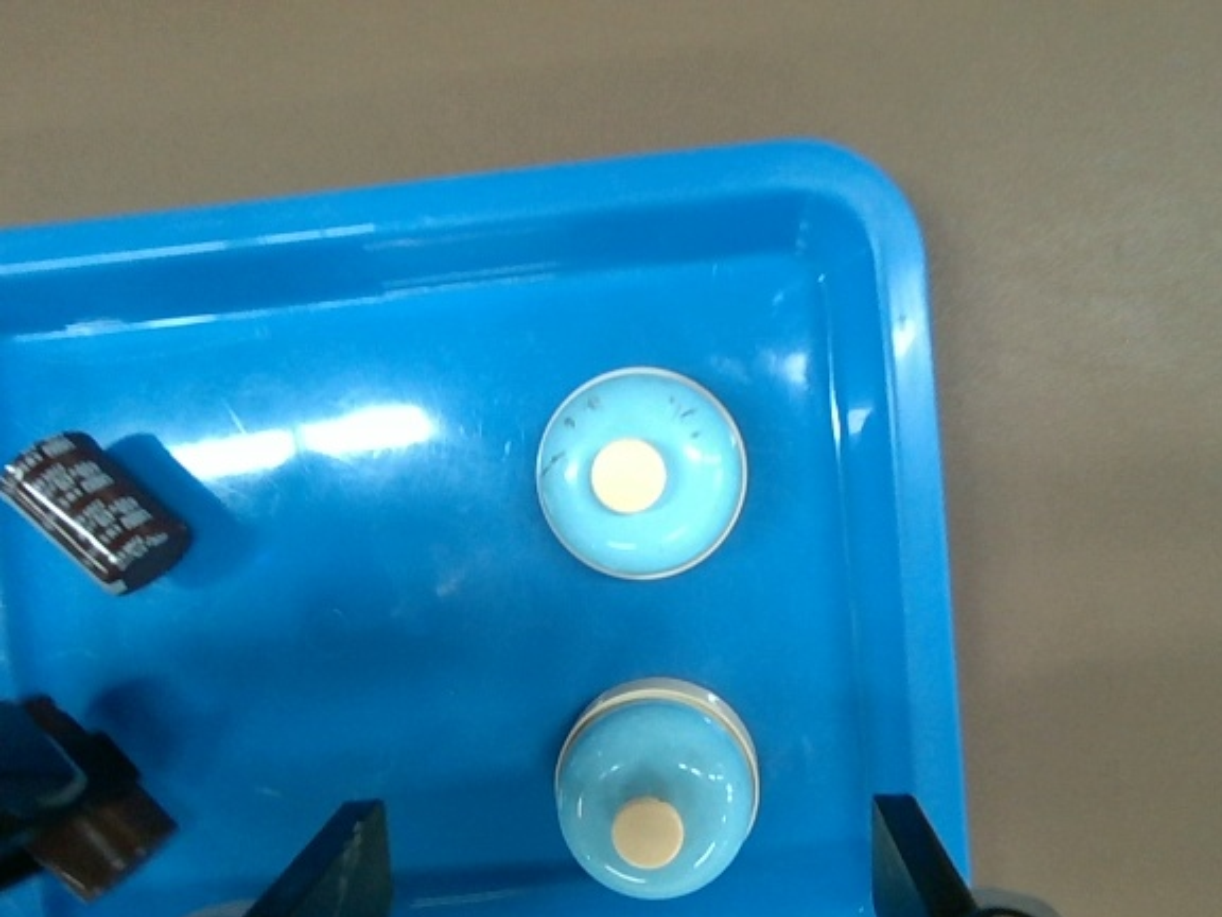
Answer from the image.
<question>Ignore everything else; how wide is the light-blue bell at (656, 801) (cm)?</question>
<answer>5.9 centimeters.</answer>
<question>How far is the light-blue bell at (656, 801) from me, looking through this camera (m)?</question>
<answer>0.225 meters.</answer>
